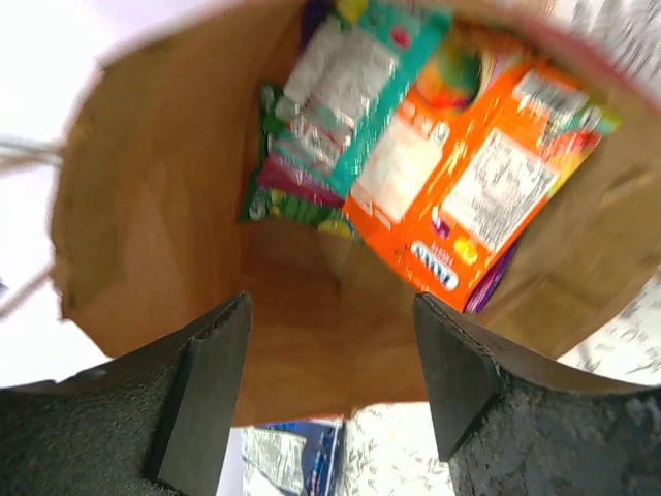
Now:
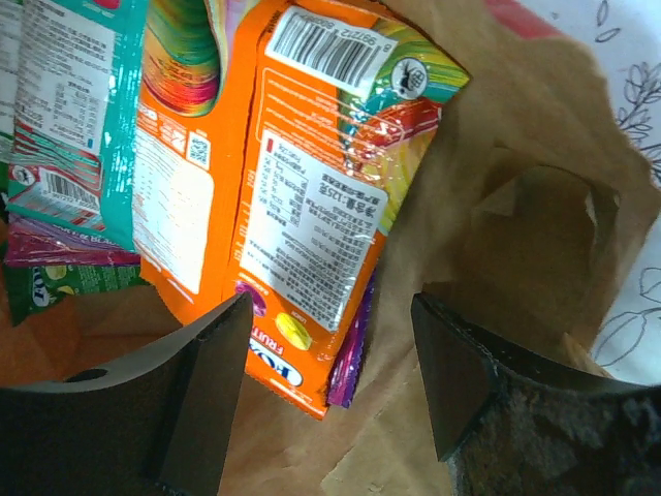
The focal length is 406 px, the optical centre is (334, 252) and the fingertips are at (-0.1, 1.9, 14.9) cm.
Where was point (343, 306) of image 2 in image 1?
[507, 238]
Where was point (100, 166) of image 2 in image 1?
[353, 134]
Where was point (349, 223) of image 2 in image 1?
[529, 190]
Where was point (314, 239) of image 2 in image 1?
[503, 195]
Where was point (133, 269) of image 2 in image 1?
[317, 211]
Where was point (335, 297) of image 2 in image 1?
[504, 232]
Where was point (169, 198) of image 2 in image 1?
[403, 160]
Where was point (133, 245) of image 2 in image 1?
[349, 188]
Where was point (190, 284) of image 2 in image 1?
[395, 216]
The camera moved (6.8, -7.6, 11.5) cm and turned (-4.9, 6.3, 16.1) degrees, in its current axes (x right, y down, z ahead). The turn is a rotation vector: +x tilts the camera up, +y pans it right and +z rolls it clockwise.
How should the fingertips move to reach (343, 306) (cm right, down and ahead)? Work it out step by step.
Match in image 1: (507, 238)
Lens distortion: small
With the camera's turn undone = (507, 238) rotated by (4.9, -6.3, -16.1) degrees = (444, 164)
Disparity in y = 164 − 306 = -142 px
Pixels from centre = 164 − 252 = -88 px
Depth = (focal length × move down − pixels from centre × move ahead) ÷ disparity = (406 × (-7.6) − (-88) × 11.5) ÷ (-142) = (-3085.6 − (-1012)) ÷ (-142) = -2073.6 ÷ (-142) = 14.6 cm
Right of the camera = (x − centre x) × depth ÷ focal length = (343 − 334) × 14.6 ÷ 406 = 0.3 cm
Down from the camera = (y − centre y) × depth ÷ focal length = (306 − 252) × 14.6 ÷ 406 = 1.9 cm
Offset = (right, down, depth) − fingertips = (0.3, 1.9, 14.6) − (-0.1, 1.9, 14.9) = (0.4, 0.0, -0.3) cm
Is that point where the fingertips would close? yes
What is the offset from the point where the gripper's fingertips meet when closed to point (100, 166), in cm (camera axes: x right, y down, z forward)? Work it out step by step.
Match in image 1: (353, 134)
Lens distortion: small
With the camera's turn undone = (353, 134) rotated by (4.9, -6.3, -16.1) degrees = (269, 101)
Disparity in x = 269 − 100 = 169 px
Pixels from centre = 269 − 334 = -65 px
Depth = (focal length × move right − pixels from centre × move ahead) ÷ disparity = (406 × 6.8 − (-65) × 11.5) ÷ 169 = (2760.8 − (-747.5)) ÷ 169 = 3508.3 ÷ 169 = 20.8 cm
Right of the camera = (x − centre x) × depth ÷ focal length = (100 − 334) × 20.8 ÷ 406 = -12.0 cm
Down from the camera = (y − centre y) × depth ÷ focal length = (166 − 252) × 20.8 ÷ 406 = -4.4 cm
Offset = (right, down, depth) − fingertips = (-12.0, -4.4, 20.8) − (-0.1, 1.9, 14.9) = (-11.9, -6.3, 5.9) cm
Is that point where the fingertips would close? no
